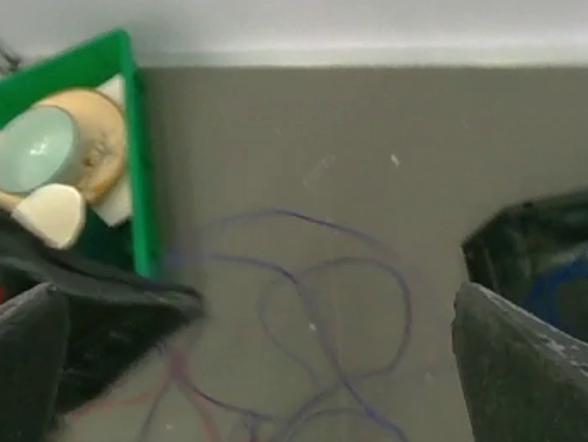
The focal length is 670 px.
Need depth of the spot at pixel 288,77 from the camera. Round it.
30 inches
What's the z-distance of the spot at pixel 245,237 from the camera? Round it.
27 inches
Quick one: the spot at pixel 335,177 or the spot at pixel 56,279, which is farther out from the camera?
the spot at pixel 335,177
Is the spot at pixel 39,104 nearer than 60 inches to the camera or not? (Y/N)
Y
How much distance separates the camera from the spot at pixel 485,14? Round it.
26 inches
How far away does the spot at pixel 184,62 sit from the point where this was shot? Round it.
33 inches
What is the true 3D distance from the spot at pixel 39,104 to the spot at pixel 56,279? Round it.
23 inches
